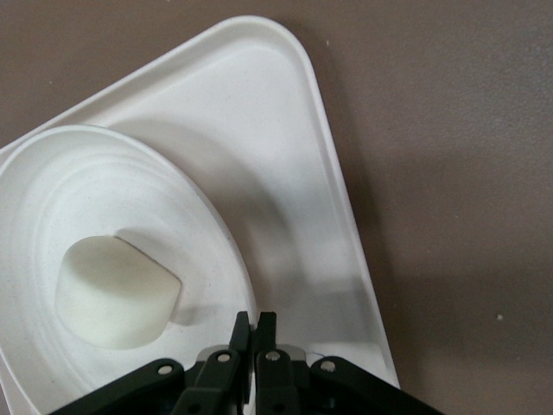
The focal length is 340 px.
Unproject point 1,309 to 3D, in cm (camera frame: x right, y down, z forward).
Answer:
(-19.4, 7.0, 23.2)

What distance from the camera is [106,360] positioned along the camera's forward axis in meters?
0.224

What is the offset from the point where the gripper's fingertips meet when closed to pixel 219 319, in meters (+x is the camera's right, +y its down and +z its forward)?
(-0.021, 0.000, 0.016)

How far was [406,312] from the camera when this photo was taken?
14.0 cm

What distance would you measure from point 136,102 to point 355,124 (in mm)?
117

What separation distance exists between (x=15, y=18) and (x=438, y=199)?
0.869 ft

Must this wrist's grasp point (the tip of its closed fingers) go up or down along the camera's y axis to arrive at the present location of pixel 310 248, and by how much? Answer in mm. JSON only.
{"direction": "up", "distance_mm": 42}

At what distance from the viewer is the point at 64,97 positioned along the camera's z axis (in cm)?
20.1

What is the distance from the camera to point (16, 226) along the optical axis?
0.217m

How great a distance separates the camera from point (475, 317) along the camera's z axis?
13.0 centimetres

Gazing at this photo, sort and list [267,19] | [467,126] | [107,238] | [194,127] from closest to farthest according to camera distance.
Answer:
[467,126], [267,19], [194,127], [107,238]

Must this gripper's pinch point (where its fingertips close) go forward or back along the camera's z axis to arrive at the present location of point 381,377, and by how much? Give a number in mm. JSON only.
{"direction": "back", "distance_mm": 19}

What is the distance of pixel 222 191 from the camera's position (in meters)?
0.165

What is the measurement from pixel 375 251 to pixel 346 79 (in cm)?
7.2

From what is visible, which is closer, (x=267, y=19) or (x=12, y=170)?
(x=267, y=19)

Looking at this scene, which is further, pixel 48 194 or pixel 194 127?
pixel 48 194

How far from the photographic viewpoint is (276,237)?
0.157 metres

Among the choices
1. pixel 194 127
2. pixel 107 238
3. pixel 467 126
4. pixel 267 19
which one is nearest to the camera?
pixel 467 126

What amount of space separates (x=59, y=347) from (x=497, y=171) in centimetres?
28.8

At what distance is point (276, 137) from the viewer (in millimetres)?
149

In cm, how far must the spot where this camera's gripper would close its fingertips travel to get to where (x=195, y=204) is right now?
6.9

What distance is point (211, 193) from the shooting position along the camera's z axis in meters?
0.168

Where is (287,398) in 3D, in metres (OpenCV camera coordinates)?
(0.002, 0.051, 0.089)

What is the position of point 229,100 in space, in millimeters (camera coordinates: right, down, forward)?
(-23, -50, 155)

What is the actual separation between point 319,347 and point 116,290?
0.104 meters

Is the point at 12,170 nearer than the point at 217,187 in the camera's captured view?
No

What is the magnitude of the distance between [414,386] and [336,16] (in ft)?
0.518
